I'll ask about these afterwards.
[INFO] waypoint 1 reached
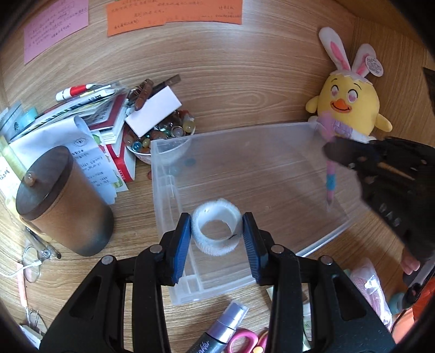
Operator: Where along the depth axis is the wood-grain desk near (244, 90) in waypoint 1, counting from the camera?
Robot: 28.5 cm
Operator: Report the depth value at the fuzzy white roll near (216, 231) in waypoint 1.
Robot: 19.0 cm
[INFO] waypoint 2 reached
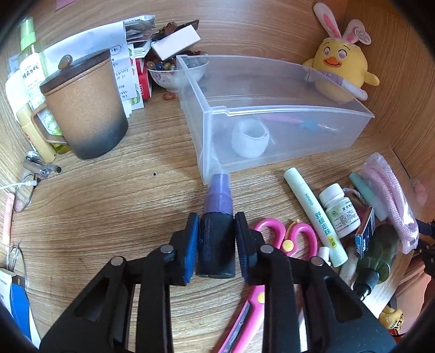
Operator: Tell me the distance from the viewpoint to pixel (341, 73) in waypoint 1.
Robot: 22.7 cm
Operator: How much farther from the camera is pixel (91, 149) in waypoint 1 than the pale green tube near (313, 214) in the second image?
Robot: 2.2 cm
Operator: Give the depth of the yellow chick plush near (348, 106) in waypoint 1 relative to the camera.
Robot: 22.9 cm
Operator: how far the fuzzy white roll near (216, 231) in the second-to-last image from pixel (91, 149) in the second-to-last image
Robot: 17.8 cm
